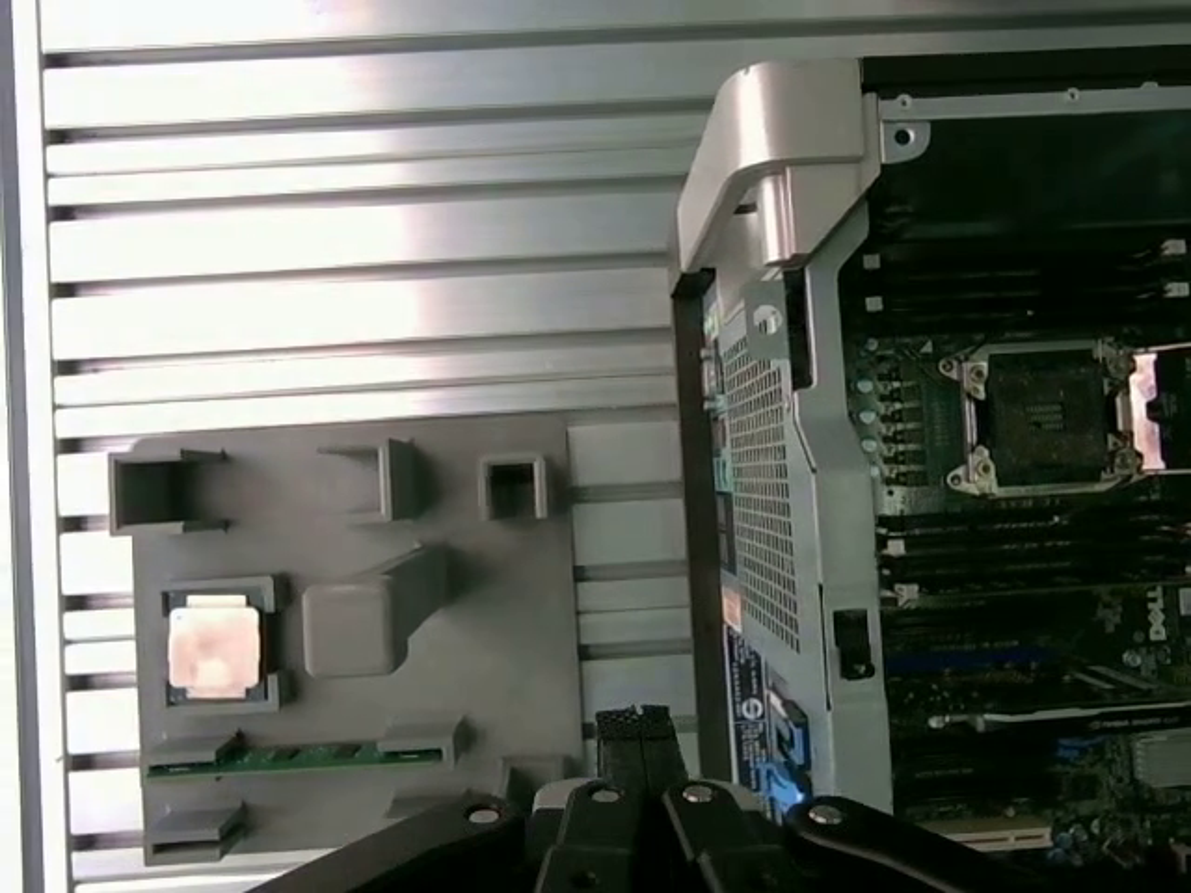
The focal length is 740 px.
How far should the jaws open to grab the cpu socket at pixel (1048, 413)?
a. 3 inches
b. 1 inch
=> a
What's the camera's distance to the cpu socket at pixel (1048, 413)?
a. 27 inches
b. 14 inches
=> b
